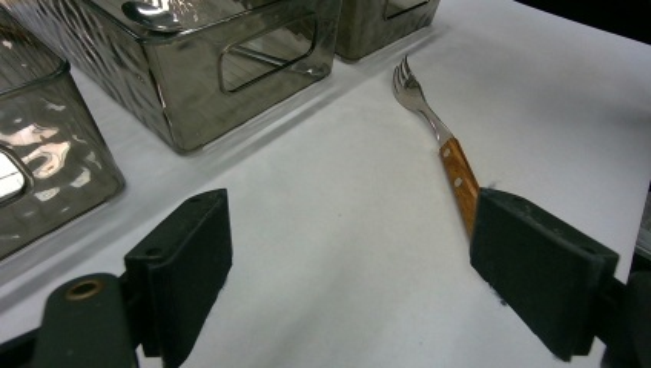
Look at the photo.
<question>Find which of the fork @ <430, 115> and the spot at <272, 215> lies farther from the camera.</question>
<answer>fork @ <430, 115></answer>
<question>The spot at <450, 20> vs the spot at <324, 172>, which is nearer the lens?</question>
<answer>spot at <324, 172></answer>
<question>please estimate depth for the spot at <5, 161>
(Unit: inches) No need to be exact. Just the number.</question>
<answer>5</answer>
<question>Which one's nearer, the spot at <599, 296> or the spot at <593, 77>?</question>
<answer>spot at <599, 296></answer>
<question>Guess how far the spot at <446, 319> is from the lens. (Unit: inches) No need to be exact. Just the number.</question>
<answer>6</answer>
